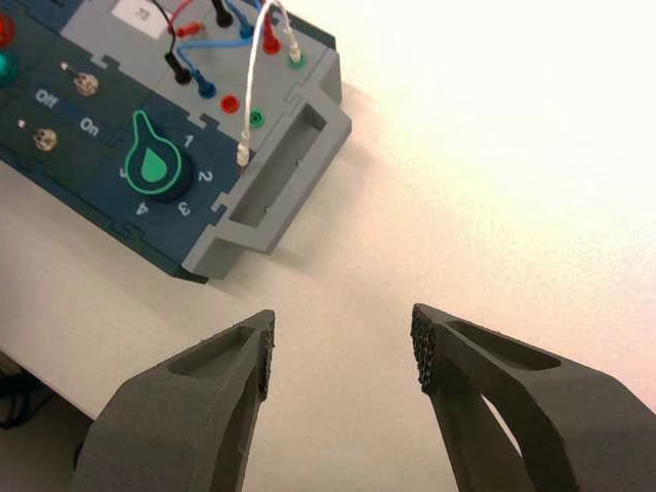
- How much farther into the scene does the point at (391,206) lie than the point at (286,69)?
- The point at (391,206) is more remote from the camera than the point at (286,69) by 6.9 centimetres.
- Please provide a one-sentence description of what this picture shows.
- A dark two-fingered gripper is positioned above a pale tabletop, with a grey and dark blue control panel bearing switches, a green dial and plugged-in cables at the upper left.
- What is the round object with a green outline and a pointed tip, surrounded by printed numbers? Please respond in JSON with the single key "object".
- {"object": "rotary selector knob"}
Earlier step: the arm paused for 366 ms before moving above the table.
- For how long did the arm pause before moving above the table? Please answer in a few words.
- 366 ms
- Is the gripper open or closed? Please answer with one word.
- Open
